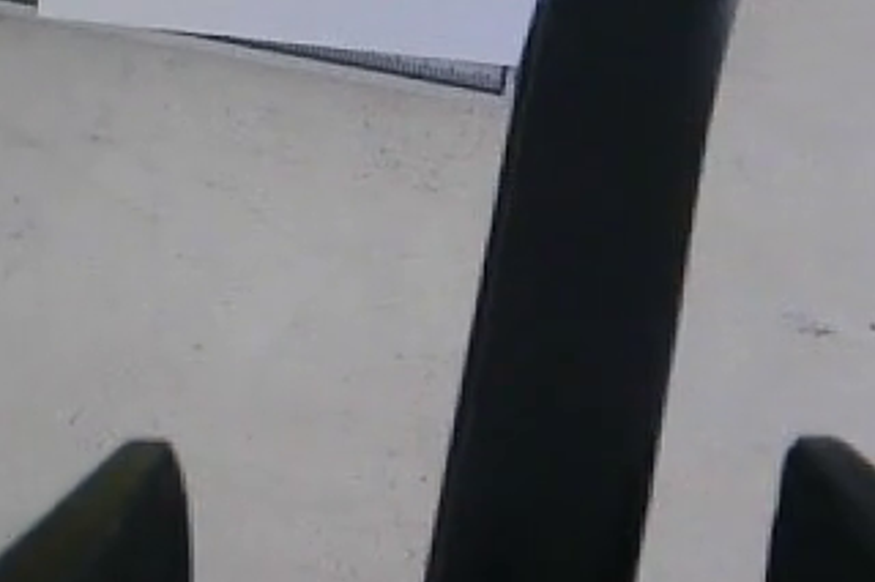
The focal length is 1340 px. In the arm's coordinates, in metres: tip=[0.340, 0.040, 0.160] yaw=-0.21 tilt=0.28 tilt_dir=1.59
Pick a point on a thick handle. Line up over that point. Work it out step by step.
Thick handle: at (589, 345)
Where the gripper would land: (481, 534)
Error right in the image ≈ 0.008 m
Error up in the image ≈ 0.020 m
Image right, in the arm's axes = (cos(yaw), sin(yaw)) = (cos(-0.21), sin(-0.21)) = (0.978, -0.208)
Image up, in the arm's axes = (-sin(yaw), cos(yaw)) = (0.208, 0.978)
Move = error right * image right + error up * image up = 0.008 * (0.978, -0.208) + 0.020 * (0.208, 0.978) = (0.012, 0.018) m
Target = tip + move = (0.340, 0.040) + (0.012, 0.018) = (0.352, 0.058) m
Distance to move = sqrt(0.012^2 + 0.018^2) = 0.022 m
Lined up already (within 0.02 m)? 0.022 >= 0.02, so no
